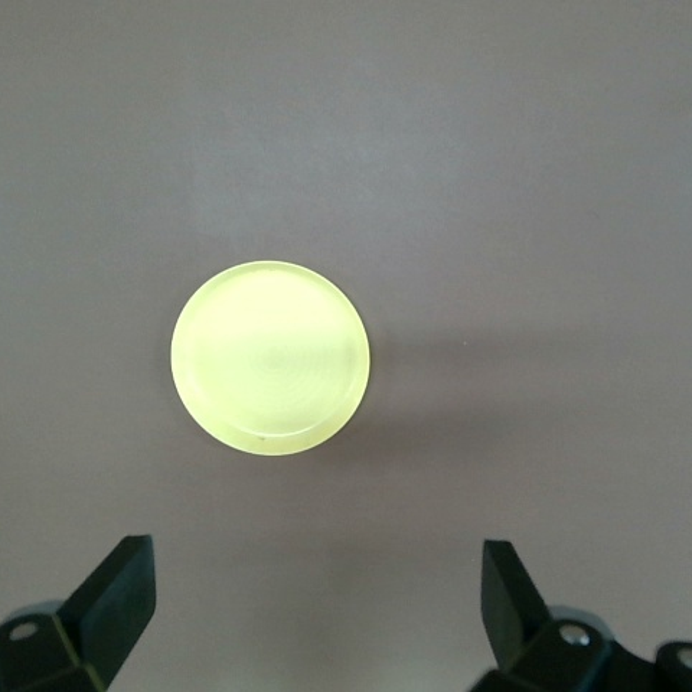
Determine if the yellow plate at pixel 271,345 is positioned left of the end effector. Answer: Yes
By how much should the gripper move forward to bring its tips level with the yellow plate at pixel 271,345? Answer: 37.5 cm
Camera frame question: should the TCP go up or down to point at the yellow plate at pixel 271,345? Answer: Up
